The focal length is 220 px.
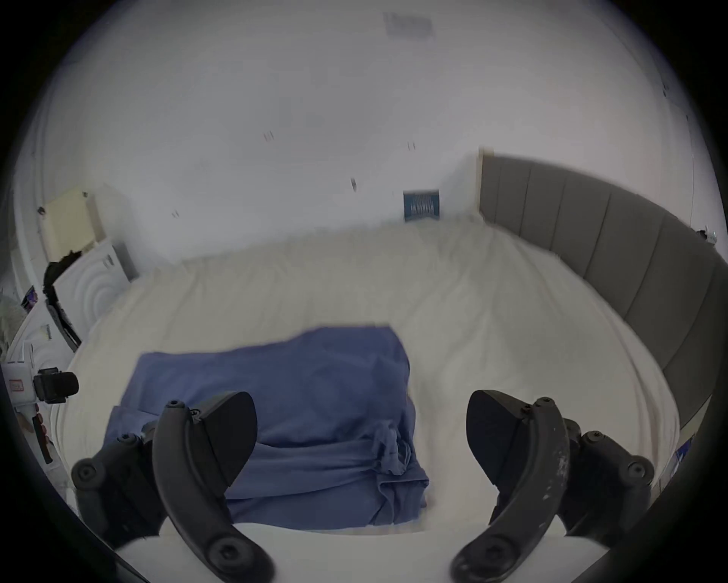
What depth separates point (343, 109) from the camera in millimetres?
681

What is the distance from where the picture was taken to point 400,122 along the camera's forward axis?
0.728 metres

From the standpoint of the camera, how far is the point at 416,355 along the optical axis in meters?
0.328

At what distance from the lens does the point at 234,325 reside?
0.427 metres

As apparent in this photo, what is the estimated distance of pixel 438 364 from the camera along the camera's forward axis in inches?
12.12

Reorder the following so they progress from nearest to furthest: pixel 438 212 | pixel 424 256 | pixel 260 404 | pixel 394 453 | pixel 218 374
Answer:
pixel 394 453
pixel 260 404
pixel 218 374
pixel 424 256
pixel 438 212

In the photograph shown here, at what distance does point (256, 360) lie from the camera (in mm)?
344

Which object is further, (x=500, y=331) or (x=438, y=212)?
(x=438, y=212)

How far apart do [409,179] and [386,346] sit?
826 mm

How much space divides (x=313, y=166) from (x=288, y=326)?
2.411 ft

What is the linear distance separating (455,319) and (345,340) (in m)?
0.204

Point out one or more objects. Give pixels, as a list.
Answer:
- grey padded headboard (611,244)

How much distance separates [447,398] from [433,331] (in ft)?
0.418

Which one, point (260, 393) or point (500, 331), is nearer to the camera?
point (260, 393)

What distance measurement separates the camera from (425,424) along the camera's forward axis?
239 mm

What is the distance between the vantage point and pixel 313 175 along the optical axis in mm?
835

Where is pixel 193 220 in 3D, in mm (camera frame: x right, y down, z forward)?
(-898, -377, 856)

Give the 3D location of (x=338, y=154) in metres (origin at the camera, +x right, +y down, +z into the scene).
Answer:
(-0.112, -0.587, 0.794)
